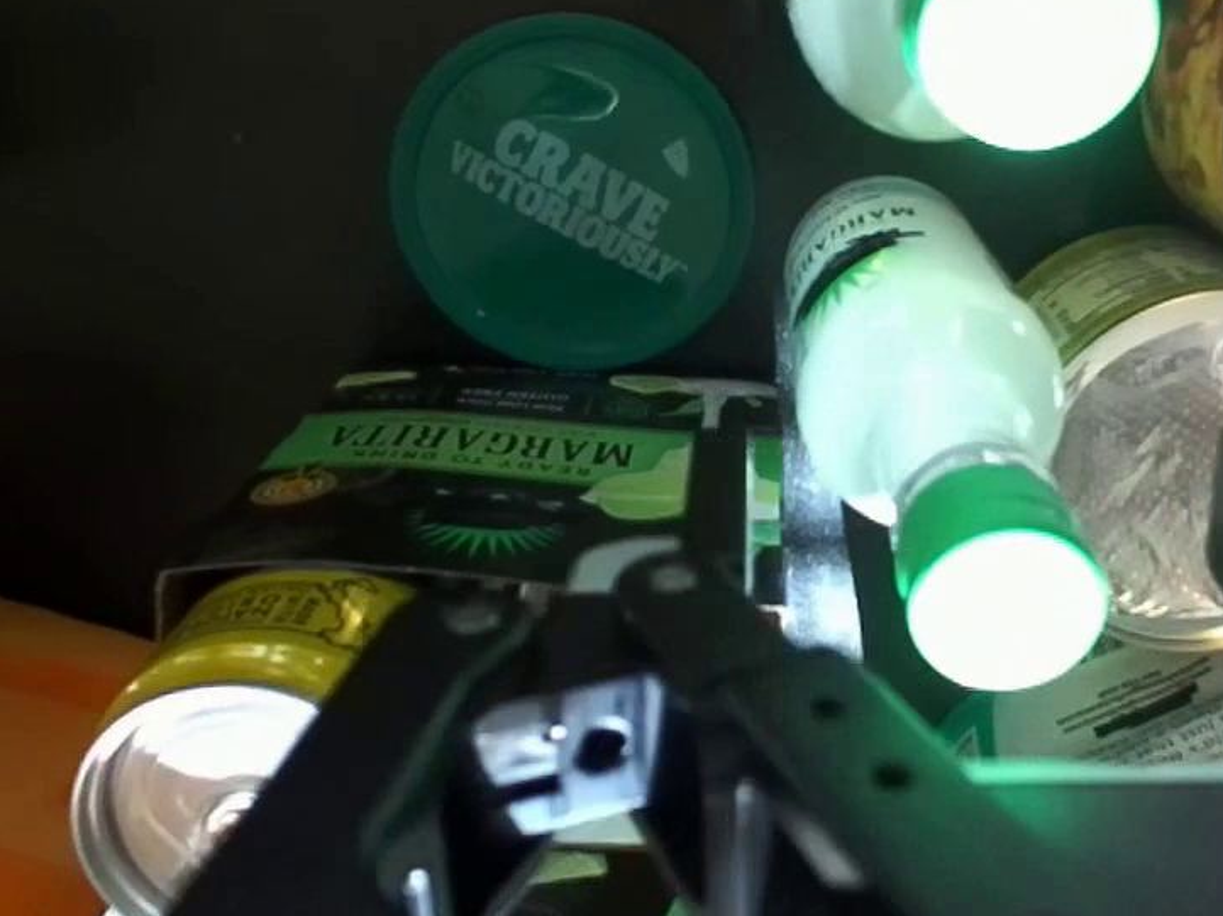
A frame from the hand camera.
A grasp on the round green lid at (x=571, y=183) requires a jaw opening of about 3.4 inches.
